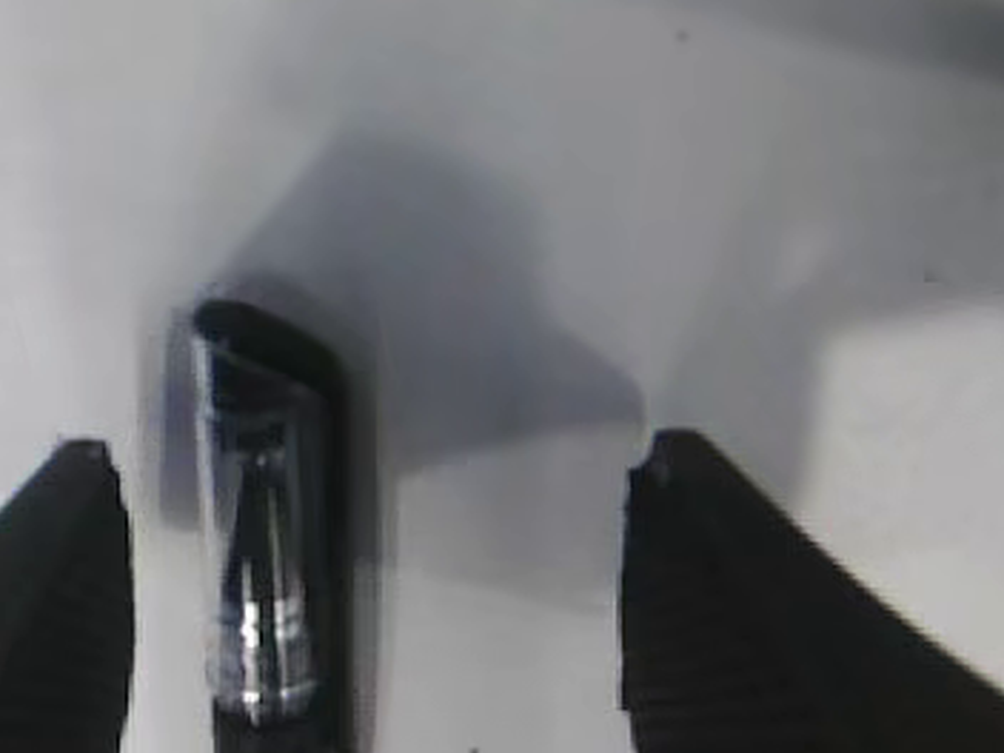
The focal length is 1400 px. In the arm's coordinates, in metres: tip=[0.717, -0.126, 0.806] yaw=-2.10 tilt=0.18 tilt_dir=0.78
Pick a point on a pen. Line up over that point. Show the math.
Pen: at (272, 386)
Where the gripper would land: (371, 463)
Offset right in the image ~ -0.008 m
Offset up in the image ~ 0.009 m
Image right, in the arm's axes = (cos(yaw), sin(yaw)) = (cos(-2.10), sin(-2.10)) = (-0.505, -0.863)
Image up, in the arm's axes = (-sin(yaw), cos(yaw)) = (0.863, -0.505)
Move = offset right * image right + offset up * image up = -0.008 * (-0.505, -0.863) + 0.009 * (0.863, -0.505) = (0.012, 0.002) m
Target = tip + move = (0.717, -0.126) + (0.012, 0.002) = (0.729, -0.124) m
Distance to move = sqrt(0.012**2 + 0.002**2) = 0.012 m
Lined up to begin with (within 0.02 m)? 0.012 < 0.02, so yes
